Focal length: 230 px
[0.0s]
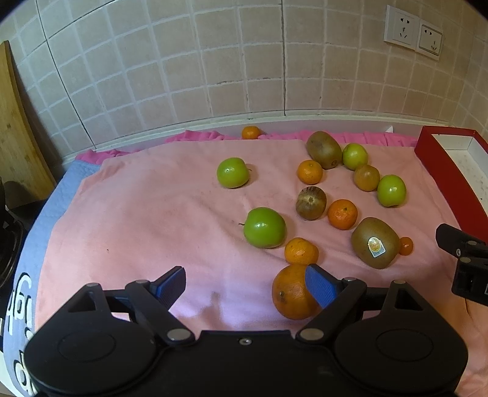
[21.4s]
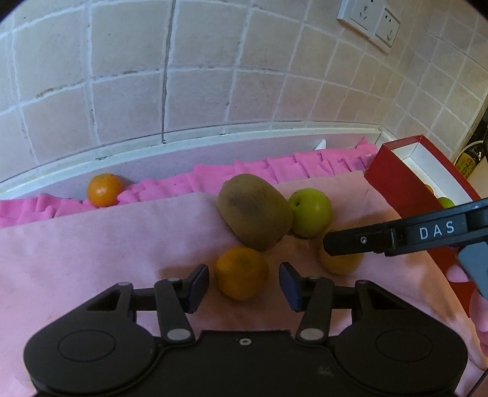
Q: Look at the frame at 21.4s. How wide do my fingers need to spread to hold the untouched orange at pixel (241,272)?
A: about 41 millimetres
